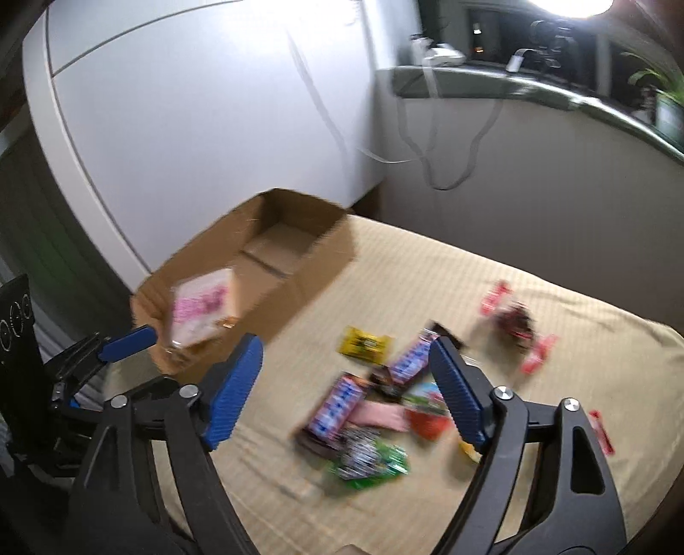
front-most of the green packet at [372, 462], the striped cloth at [428, 281] = The green packet
front-most of the white cabinet at [192, 107], the yellow packet at [366, 342] = The yellow packet
the yellow packet at [366, 342] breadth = 26 mm
